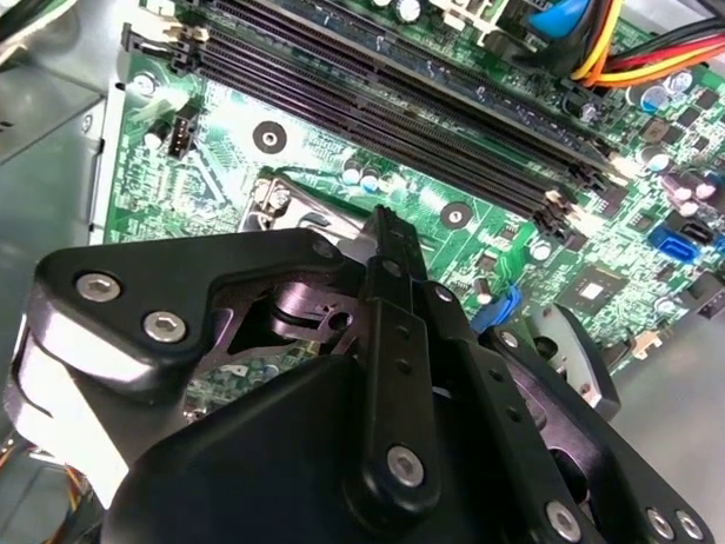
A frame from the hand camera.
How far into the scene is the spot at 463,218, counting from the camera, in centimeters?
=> 18.1 cm.
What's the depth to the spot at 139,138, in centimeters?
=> 16.3 cm.
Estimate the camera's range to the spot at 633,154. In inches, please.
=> 6.5 in.
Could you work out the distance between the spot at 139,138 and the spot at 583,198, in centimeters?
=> 16.4 cm.
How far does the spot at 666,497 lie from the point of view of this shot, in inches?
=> 3.6 in.
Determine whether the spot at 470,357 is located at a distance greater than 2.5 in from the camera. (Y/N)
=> Y.
